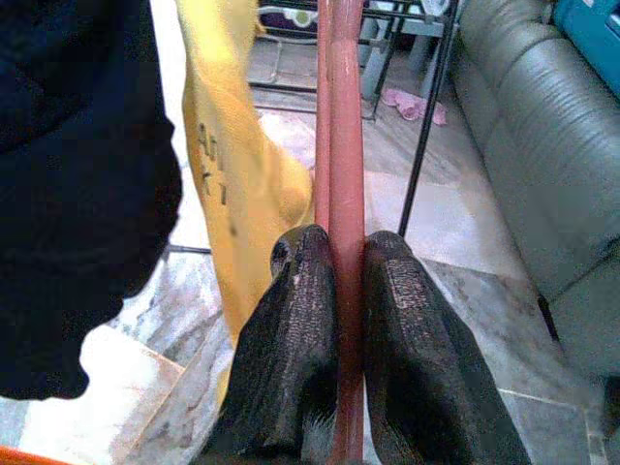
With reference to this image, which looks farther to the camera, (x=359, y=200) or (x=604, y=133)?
(x=604, y=133)

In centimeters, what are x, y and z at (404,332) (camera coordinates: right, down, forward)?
(1.5, 1.6, 6.2)

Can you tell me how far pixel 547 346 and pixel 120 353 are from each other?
3.375 ft

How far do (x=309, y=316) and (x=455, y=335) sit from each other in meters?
0.02

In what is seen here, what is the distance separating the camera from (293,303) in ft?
0.22

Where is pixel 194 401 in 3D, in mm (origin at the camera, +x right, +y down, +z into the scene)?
(-235, 352, 803)

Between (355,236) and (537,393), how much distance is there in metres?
1.05

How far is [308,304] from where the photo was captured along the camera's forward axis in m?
0.07

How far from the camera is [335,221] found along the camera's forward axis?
9.4 cm

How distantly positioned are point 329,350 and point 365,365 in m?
0.02

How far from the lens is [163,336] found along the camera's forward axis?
0.88 metres

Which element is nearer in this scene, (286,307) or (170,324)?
(286,307)

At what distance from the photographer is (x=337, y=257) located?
0.09 m

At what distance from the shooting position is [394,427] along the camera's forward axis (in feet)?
0.21

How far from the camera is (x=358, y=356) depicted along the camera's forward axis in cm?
8.4

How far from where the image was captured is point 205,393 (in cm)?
81.5

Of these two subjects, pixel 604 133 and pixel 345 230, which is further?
pixel 604 133

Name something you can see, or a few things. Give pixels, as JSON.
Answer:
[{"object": "red hanger", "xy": [341, 115]}]
